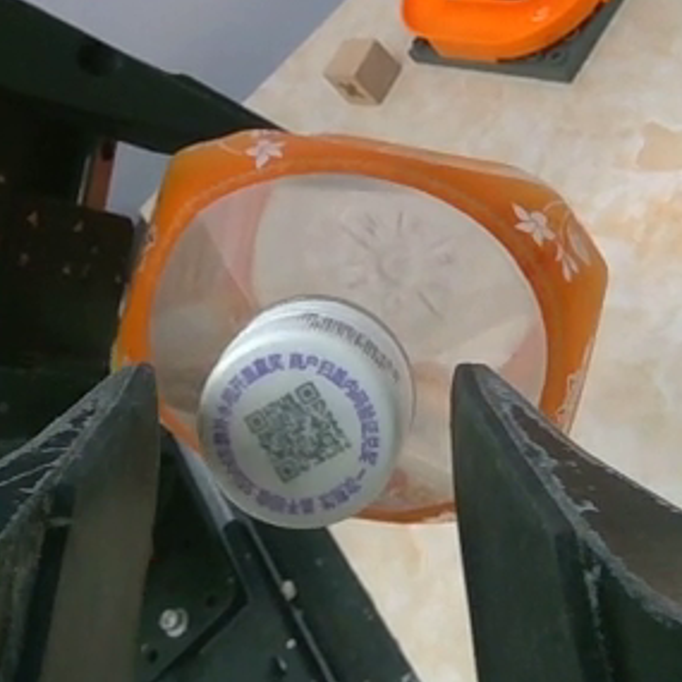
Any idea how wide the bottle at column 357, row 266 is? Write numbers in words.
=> ninety millimetres
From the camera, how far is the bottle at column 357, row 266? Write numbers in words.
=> one hundred ninety-three millimetres
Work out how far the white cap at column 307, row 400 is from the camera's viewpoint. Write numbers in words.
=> one hundred forty-five millimetres
